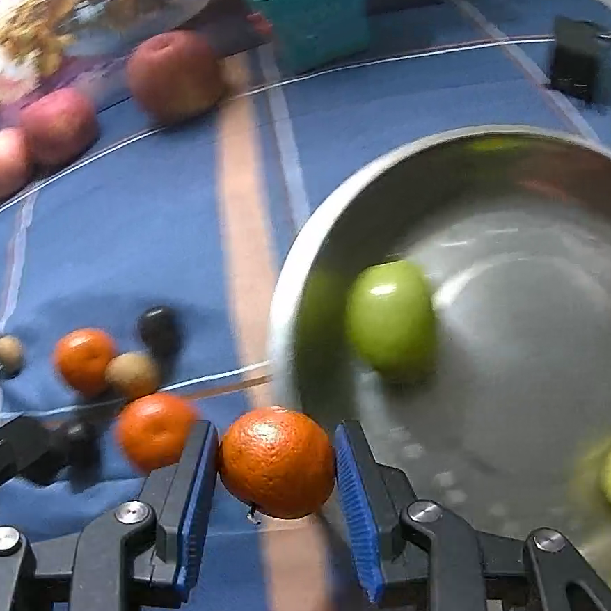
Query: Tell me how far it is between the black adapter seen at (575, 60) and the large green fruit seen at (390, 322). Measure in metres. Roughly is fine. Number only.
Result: 0.24
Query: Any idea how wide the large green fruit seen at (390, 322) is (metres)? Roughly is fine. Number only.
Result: 0.04
